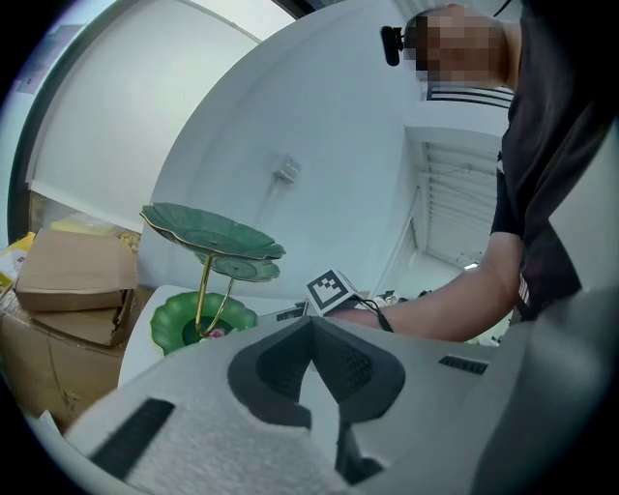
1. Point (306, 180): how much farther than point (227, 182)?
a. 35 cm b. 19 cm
b
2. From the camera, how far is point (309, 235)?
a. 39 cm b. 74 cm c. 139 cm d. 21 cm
b
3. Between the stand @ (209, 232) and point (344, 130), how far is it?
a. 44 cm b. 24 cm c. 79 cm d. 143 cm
c
